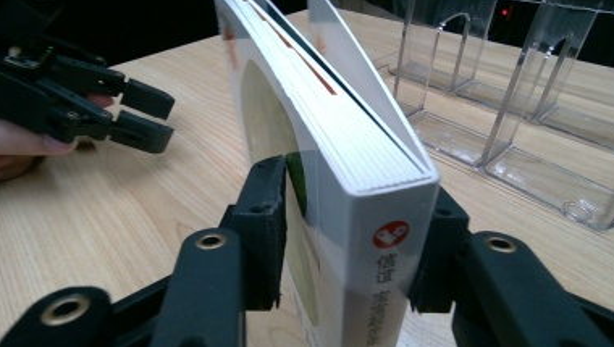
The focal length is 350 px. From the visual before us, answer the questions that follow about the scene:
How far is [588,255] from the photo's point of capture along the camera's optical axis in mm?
195

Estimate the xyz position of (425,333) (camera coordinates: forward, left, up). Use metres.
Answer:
(0.164, -0.056, -0.075)

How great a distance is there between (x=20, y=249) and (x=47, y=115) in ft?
0.278

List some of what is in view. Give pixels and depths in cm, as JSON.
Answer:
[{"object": "book", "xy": [332, 152], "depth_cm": 6.8}]

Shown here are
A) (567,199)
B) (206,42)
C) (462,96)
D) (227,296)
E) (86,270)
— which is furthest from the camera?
(206,42)

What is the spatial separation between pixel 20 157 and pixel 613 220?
15.57 inches

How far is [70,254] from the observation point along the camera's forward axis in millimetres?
210

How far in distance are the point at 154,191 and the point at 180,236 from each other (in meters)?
0.054

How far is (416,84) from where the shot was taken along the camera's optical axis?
29.1cm

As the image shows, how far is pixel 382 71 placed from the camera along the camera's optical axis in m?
0.401

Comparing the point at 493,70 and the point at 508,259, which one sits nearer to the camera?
the point at 508,259

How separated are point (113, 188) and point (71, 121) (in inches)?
2.33

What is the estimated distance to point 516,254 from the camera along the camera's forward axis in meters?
0.068

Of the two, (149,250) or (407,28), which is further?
(407,28)

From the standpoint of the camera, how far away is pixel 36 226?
230 millimetres

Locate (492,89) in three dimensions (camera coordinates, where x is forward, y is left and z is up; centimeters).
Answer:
(35.1, -18.5, 8.4)

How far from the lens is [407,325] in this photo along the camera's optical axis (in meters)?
0.168

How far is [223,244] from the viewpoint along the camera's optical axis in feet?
0.225
